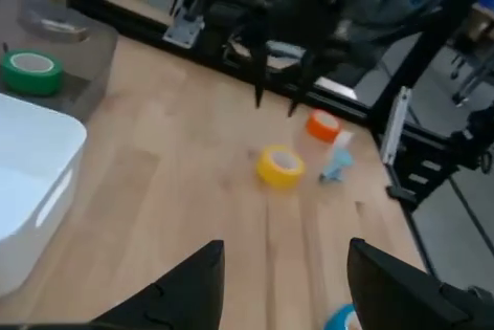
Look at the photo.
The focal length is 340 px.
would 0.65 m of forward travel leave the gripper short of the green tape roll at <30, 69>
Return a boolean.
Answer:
false
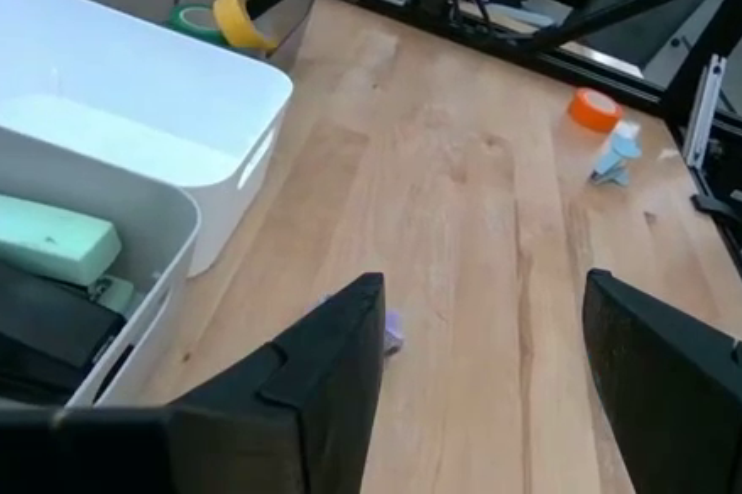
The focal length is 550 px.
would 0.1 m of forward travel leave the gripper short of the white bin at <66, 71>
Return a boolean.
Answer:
true
